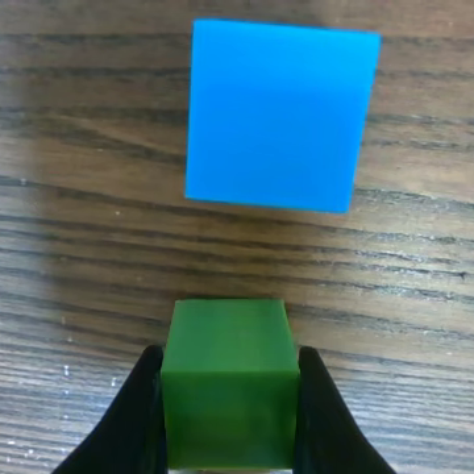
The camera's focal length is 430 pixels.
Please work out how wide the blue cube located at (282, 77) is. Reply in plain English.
Around 26 millimetres, I'd say.

